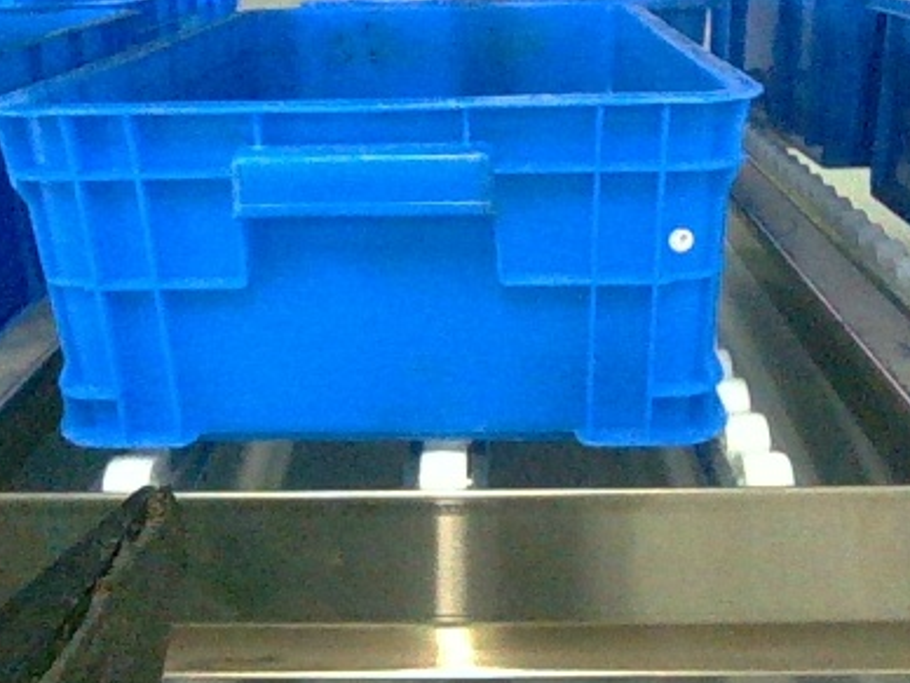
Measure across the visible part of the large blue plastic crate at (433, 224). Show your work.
True span ≈ 29.5 cm
Edges: (36, 224), (723, 224)
Span in pixels = 723 - 36 = 687 px
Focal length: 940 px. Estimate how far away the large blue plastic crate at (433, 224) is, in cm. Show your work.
Depth = focal length × true span / span in pixels = 940 × 29.5 / 687 = 40.4 cm
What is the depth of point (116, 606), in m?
0.081
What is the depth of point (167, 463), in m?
0.445
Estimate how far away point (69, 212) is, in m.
0.394
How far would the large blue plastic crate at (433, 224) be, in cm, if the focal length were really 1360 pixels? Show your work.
Depth = focal length × true span / span in pixels = 1360 × 29.5 / 687 = 58.4 cm
